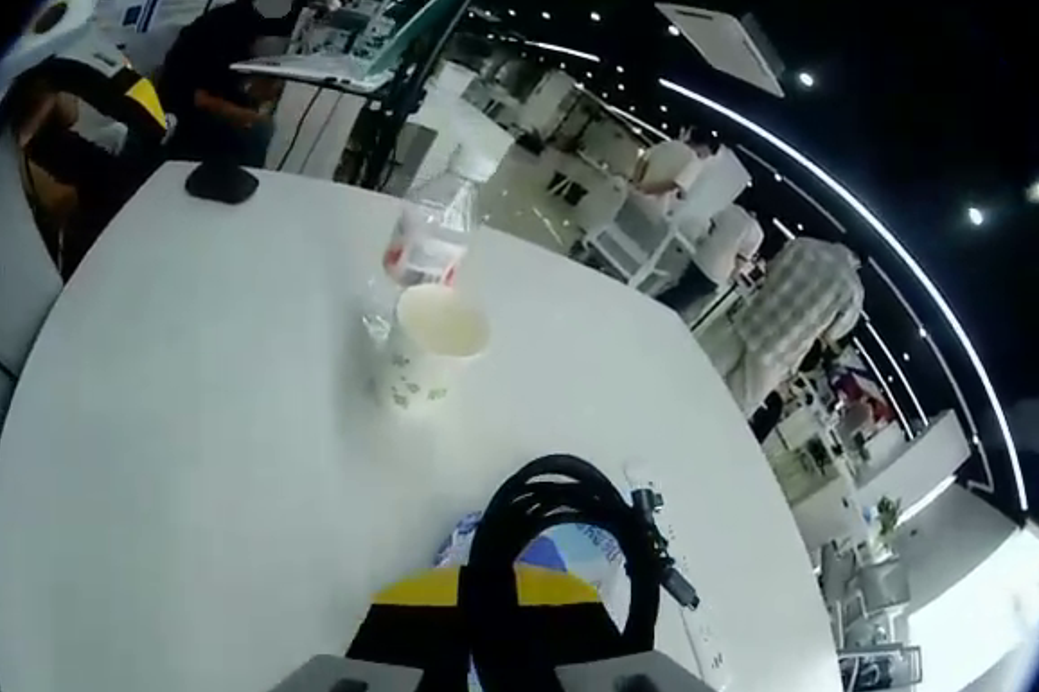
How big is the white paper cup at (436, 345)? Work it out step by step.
Physical size: about 9.1 cm
Opposite edges: (417, 410), (453, 289)
Size in the image = sqrt((453 - 417)^2 + (410 - 289)^2) = 126 px
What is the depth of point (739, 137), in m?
3.484
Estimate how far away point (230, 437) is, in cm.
20.2
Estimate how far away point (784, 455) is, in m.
3.426
